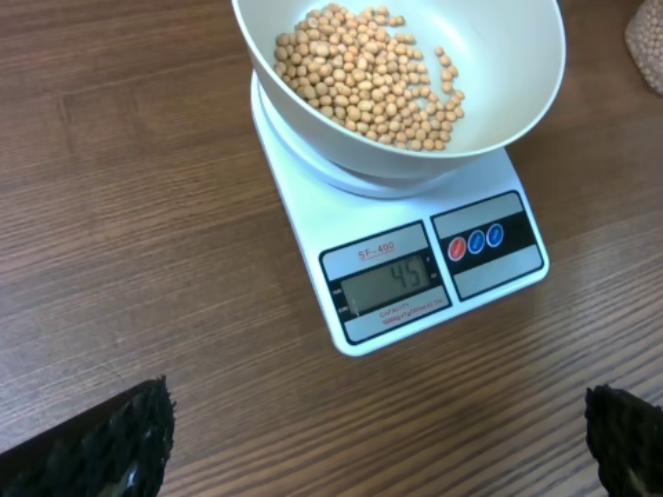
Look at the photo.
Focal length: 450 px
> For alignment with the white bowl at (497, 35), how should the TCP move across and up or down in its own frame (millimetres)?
65mm right; 70mm up.
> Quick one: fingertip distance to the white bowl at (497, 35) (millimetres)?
246mm.
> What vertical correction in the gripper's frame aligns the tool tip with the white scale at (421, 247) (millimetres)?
44mm down.
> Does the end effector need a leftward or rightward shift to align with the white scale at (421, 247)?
Right.
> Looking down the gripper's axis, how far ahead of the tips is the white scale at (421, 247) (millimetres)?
170mm.
